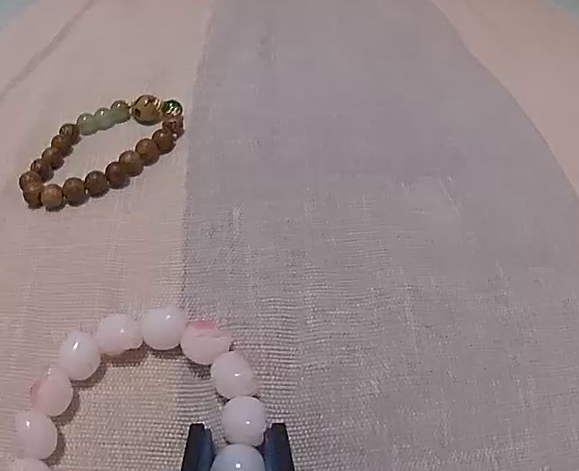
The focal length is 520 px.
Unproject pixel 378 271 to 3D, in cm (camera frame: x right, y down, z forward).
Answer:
(2.6, 1.0, 15.3)

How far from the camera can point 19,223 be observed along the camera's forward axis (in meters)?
0.162

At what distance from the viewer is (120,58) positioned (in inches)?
9.84

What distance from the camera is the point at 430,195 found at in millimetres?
179

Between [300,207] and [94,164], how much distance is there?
7.8 cm

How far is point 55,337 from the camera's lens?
13.2 centimetres

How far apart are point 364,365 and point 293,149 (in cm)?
9.1

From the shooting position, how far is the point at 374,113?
0.214 meters

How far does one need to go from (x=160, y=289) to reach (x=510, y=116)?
17.3 centimetres

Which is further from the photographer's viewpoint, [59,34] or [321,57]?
[59,34]

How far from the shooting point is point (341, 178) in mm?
182

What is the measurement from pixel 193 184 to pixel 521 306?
0.114 m

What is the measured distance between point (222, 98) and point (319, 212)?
80 millimetres

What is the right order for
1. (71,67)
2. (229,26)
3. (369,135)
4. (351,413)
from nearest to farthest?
(351,413) < (369,135) < (71,67) < (229,26)

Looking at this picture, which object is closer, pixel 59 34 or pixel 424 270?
pixel 424 270

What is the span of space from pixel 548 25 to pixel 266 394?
0.345 metres

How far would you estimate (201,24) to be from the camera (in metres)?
0.281

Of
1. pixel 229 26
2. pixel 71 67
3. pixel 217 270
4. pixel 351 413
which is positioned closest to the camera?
pixel 351 413

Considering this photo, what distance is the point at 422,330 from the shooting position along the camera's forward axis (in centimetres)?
14.0

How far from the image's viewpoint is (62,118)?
20.7cm

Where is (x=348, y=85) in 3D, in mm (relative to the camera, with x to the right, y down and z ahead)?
(27, -68, 229)

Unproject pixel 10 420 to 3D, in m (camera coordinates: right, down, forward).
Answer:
(-0.072, 0.046, 0.115)
